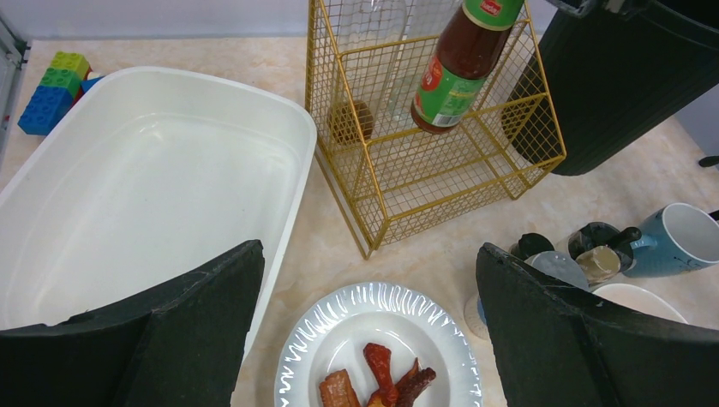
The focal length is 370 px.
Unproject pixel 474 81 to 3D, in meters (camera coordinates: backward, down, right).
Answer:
(-0.310, -0.103, 0.097)

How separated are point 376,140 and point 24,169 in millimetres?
357

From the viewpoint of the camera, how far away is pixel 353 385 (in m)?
0.388

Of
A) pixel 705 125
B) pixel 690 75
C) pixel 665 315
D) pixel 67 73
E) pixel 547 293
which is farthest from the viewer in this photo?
pixel 705 125

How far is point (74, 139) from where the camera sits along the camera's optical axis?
0.422m

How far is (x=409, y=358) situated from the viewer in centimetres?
40.8

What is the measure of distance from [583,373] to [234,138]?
515 mm

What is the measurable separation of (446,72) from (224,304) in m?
0.268

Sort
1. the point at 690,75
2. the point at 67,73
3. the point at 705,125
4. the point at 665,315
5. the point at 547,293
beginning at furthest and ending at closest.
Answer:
the point at 705,125 > the point at 67,73 > the point at 665,315 > the point at 690,75 > the point at 547,293

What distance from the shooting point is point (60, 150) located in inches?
16.04

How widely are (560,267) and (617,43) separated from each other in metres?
0.268

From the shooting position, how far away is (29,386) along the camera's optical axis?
5.2 centimetres

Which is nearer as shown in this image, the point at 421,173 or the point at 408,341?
the point at 408,341

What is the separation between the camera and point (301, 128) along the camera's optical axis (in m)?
0.474

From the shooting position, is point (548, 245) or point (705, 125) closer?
point (548, 245)

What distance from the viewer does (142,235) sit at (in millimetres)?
439

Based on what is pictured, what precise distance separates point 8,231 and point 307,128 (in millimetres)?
320

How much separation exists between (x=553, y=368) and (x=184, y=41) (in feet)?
2.277

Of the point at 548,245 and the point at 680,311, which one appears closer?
the point at 548,245

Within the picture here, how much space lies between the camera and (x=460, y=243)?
501 millimetres

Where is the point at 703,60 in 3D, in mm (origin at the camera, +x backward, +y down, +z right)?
(-372, -147, 354)

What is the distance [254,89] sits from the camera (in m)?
0.475

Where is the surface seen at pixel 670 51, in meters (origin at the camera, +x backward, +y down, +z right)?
(-0.375, -0.158, 0.324)
